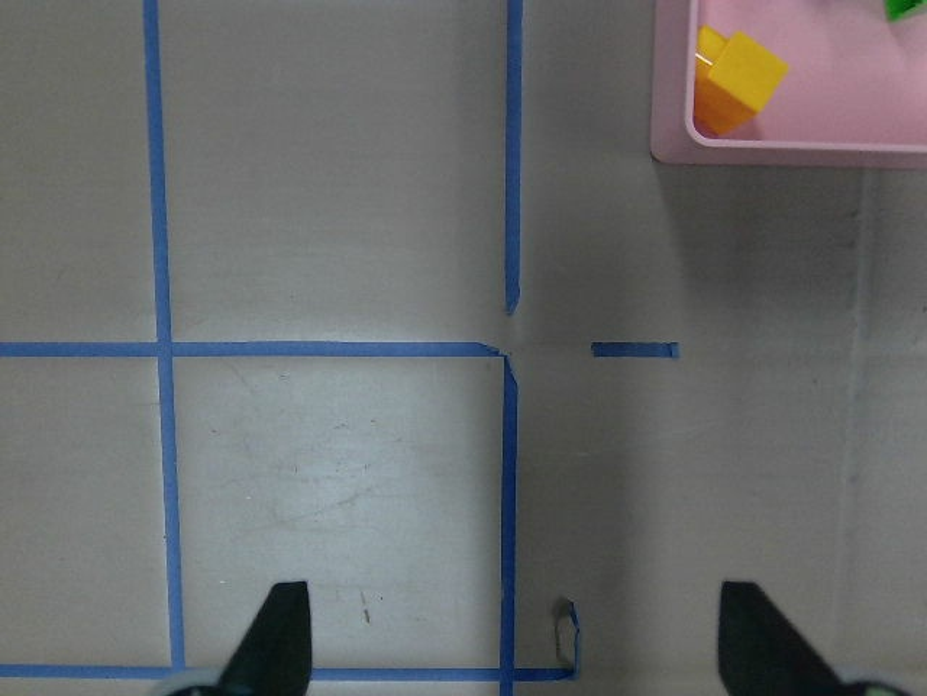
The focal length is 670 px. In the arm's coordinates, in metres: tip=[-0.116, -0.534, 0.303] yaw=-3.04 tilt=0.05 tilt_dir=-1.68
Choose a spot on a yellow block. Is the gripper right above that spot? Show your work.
Yellow block: at (739, 81)
Spot straight below the gripper: (484, 405)
Offset right in the picture ≈ 0.146 m
Offset up in the picture ≈ 0.194 m
Picture right, in the arm's axes = (cos(yaw), sin(yaw)) = (cos(-3.04), sin(-3.04)) = (-0.995, -0.101)
Picture up, in the arm's axes = (-sin(yaw), cos(yaw)) = (0.101, -0.995)
Move = offset right * picture right + offset up * picture up = 0.146 * (-0.995, -0.101) + 0.194 * (0.101, -0.995) = (-0.126, -0.208) m
Target = tip + move = (-0.116, -0.534) + (-0.126, -0.208) = (-0.242, -0.742) m
Length of the move = sqrt((-0.126)^2 + (-0.208)^2) = 0.243 m
Lined up (within 0.02 m)? 0.243 >= 0.02, so no
